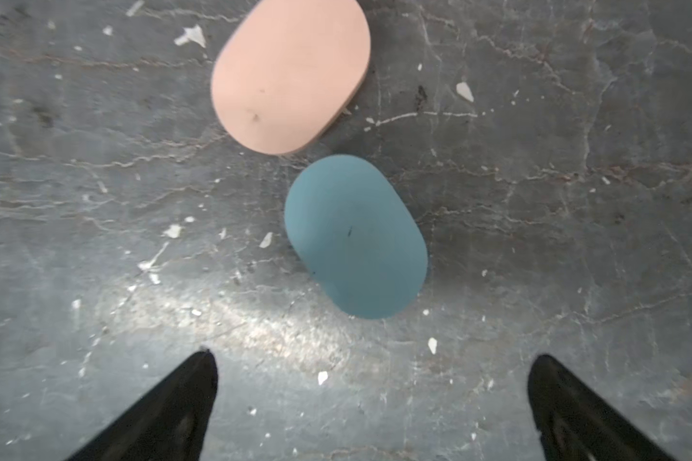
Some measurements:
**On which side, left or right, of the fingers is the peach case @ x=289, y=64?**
left

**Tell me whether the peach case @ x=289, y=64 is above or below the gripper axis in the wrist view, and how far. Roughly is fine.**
up by 7 centimetres

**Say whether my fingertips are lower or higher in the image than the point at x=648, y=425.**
higher

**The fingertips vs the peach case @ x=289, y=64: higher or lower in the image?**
lower

